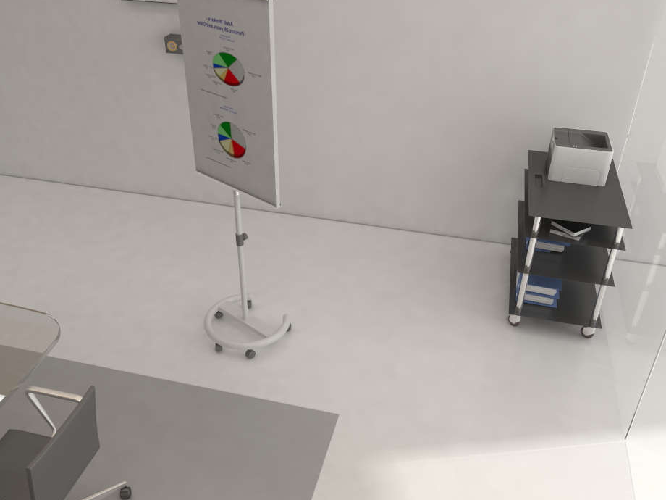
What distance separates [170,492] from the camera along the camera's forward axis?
3.10m

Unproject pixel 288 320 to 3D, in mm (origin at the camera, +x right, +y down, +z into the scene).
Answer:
(-282, 448, 4068)

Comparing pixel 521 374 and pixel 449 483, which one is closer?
pixel 449 483

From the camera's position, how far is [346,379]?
3.78m

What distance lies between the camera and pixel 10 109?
18.4 feet

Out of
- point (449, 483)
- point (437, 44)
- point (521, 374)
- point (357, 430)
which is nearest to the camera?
point (449, 483)

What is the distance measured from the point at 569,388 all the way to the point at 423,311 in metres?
1.05

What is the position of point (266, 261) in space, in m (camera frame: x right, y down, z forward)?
(-0.50, 0.09, 4.83)

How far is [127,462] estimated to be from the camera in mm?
3242

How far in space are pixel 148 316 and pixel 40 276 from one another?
997mm

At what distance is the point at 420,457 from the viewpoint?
330cm

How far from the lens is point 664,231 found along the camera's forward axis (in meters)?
3.28

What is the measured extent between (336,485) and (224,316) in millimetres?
1523

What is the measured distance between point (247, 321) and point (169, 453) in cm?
101

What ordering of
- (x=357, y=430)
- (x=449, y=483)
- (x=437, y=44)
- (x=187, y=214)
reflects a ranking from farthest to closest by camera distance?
(x=187, y=214) > (x=437, y=44) > (x=357, y=430) > (x=449, y=483)

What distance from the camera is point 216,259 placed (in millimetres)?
4854

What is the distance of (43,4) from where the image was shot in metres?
5.02

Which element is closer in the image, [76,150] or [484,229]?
[484,229]

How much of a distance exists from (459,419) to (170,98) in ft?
11.0

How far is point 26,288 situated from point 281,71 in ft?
7.91

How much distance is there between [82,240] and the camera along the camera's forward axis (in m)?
5.05

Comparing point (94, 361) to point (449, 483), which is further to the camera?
point (94, 361)

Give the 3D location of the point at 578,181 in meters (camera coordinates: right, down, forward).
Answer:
(1.56, -0.43, 4.08)
